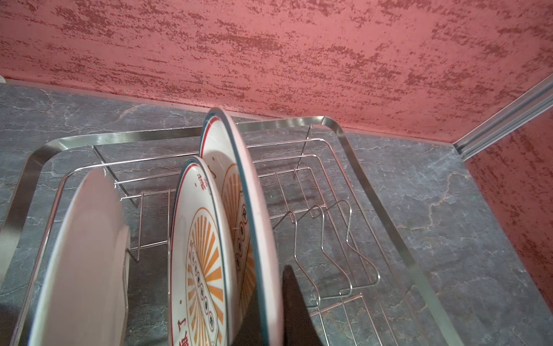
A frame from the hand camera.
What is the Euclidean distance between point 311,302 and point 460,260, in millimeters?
257 millimeters
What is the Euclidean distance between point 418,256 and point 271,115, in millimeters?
343 millimeters
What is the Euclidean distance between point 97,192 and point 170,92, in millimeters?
318 millimeters
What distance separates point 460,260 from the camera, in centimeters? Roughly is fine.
31 centimeters
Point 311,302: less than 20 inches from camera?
yes
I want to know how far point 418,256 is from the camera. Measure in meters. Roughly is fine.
0.30 meters
